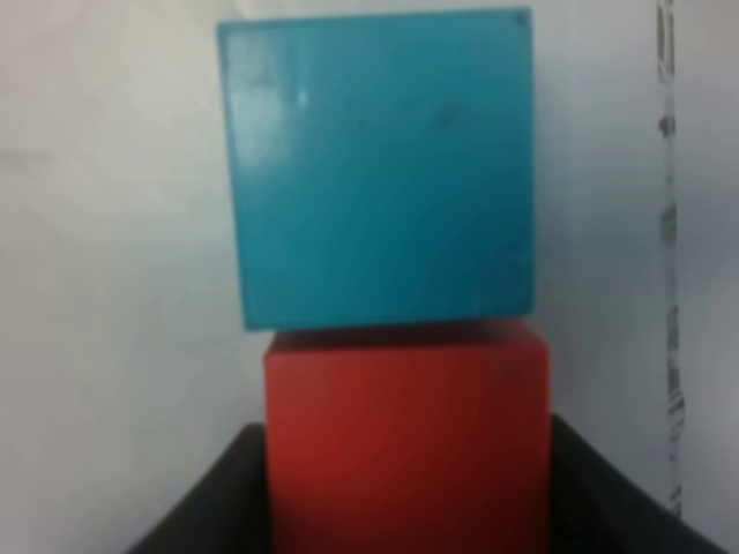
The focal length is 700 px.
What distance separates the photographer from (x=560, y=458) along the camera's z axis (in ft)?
0.339

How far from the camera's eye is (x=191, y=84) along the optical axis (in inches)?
4.86

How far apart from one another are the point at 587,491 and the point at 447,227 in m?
0.042

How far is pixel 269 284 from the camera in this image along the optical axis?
91 millimetres

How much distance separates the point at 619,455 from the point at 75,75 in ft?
0.362

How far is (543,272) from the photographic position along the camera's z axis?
0.432 ft

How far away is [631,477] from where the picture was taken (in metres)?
0.108

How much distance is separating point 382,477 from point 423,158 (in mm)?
45

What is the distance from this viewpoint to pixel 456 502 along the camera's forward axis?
0.102 m

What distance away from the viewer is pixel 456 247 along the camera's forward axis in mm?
91

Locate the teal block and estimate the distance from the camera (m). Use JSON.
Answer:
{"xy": [381, 167], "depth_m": 0.088}

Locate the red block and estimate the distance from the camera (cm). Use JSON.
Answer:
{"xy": [404, 439], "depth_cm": 10.0}

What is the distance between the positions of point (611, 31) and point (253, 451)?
0.308 feet

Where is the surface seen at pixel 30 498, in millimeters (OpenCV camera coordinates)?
(-64, 41, 132)

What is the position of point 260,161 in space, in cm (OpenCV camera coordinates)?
(-1.4, -1.5, 8.8)

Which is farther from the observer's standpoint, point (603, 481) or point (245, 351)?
point (245, 351)

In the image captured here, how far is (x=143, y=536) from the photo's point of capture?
0.311ft

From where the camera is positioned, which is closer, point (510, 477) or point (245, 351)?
point (510, 477)
